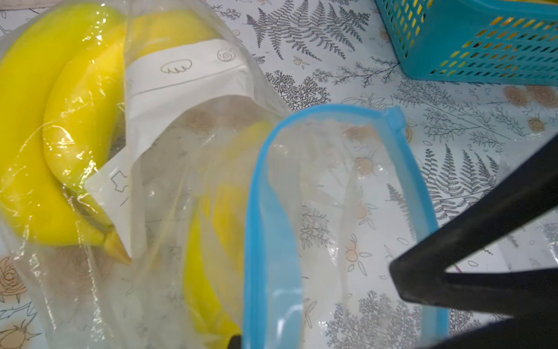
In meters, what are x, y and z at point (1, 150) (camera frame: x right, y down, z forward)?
(-0.144, -0.012, 0.136)

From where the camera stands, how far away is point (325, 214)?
9.79 inches

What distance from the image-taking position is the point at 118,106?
0.167 meters

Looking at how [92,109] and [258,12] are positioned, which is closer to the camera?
[92,109]

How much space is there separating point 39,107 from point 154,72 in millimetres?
67

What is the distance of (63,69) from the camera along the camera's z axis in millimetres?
161

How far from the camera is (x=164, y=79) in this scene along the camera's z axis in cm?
16.0

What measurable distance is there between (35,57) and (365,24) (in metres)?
0.343

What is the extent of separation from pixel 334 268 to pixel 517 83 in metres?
0.320

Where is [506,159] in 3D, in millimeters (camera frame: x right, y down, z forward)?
(224, -13, 326)

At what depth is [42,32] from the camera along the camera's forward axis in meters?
0.163

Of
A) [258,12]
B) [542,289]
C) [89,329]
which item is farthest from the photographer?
[258,12]

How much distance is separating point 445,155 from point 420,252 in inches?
9.77

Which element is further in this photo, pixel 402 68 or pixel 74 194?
pixel 402 68

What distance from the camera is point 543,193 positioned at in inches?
2.79

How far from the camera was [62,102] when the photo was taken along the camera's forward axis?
0.497 feet

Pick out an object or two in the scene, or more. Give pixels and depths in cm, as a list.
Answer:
- white paper slip (183, 78): 16.4 cm

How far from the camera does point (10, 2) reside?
25.9 cm
